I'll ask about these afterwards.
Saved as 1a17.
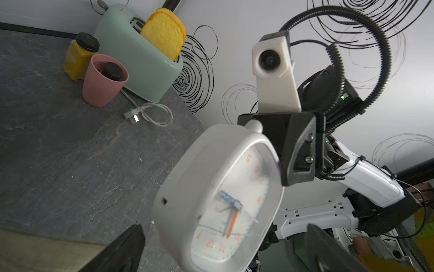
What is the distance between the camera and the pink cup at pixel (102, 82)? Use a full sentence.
The pink cup at pixel (102, 82) lies at roughly 40 cm from the camera.

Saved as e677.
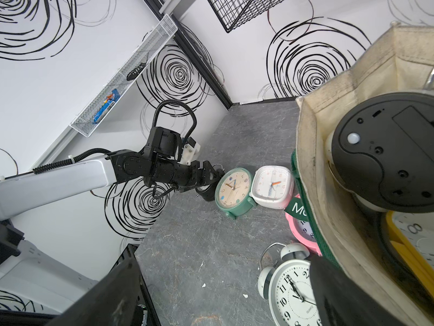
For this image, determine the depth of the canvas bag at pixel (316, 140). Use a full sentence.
From where the picture was taken, the canvas bag at pixel (316, 140) is about 21 cm away.

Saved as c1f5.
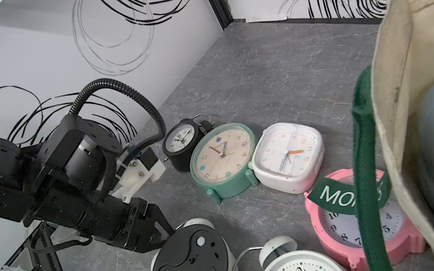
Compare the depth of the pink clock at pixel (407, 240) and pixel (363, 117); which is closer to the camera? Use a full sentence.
Of the pink clock at pixel (407, 240) and pixel (363, 117), the camera is closer to pixel (363, 117).

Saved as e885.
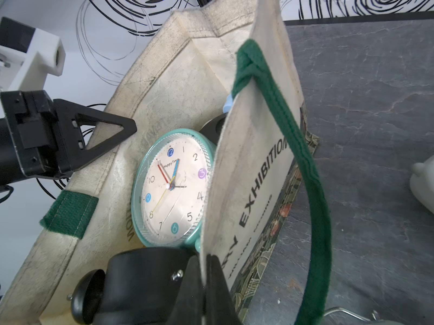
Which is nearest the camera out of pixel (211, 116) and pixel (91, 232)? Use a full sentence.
Of pixel (211, 116) and pixel (91, 232), nearest the camera position is pixel (91, 232).

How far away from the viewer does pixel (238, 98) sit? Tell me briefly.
Pixel (238, 98) has a depth from the camera of 10 cm.

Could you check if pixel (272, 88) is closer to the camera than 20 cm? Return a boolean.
True

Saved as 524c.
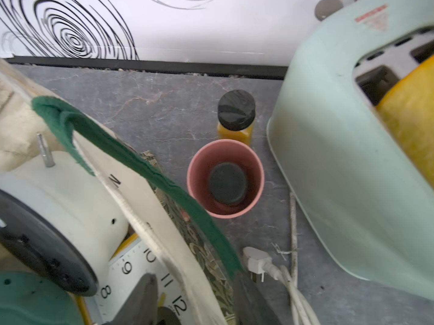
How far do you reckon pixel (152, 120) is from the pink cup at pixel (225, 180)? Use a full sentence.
Taking depth into account, pixel (152, 120) and the pink cup at pixel (225, 180) are 22 cm apart.

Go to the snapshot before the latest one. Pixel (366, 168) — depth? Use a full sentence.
Seen from the camera, pixel (366, 168) lies at a depth of 27 cm.

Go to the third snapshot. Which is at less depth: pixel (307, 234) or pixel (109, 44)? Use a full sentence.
Comparing pixel (307, 234) and pixel (109, 44), the smaller distance from the camera belongs to pixel (307, 234).

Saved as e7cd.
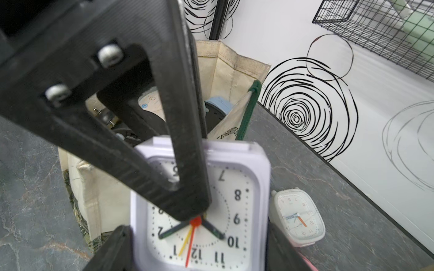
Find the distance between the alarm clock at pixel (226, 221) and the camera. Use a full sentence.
The photo places the alarm clock at pixel (226, 221) at a depth of 9 cm.

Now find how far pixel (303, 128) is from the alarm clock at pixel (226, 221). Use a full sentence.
The distance of the alarm clock at pixel (226, 221) from pixel (303, 128) is about 65 cm.

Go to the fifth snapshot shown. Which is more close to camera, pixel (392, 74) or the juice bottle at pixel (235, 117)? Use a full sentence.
Between pixel (392, 74) and the juice bottle at pixel (235, 117), the lens is nearest to pixel (392, 74).

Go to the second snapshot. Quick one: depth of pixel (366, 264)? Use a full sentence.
Seen from the camera, pixel (366, 264) lies at a depth of 14 cm.

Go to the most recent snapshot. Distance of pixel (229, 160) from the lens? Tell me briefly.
Pixel (229, 160) sits 9 cm from the camera.

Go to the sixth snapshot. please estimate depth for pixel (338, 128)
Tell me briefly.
The range from the camera to pixel (338, 128) is 61 cm.

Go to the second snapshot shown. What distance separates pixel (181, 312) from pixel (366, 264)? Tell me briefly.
Between pixel (181, 312) and pixel (366, 264), the distance is 44 cm.

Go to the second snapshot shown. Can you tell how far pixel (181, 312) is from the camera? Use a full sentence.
The distance from the camera to pixel (181, 312) comes out to 44 cm.

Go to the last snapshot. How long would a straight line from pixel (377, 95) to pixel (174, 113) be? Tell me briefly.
From pixel (377, 95) to pixel (174, 113) it is 61 cm.

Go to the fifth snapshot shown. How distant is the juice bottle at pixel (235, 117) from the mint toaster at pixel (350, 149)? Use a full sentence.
The direct distance between the mint toaster at pixel (350, 149) and the juice bottle at pixel (235, 117) works out to 11 cm.

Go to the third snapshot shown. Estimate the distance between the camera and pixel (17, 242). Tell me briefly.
Pixel (17, 242) appears at a camera distance of 67 cm.

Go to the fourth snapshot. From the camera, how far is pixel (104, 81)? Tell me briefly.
The distance from the camera to pixel (104, 81) is 46 cm.

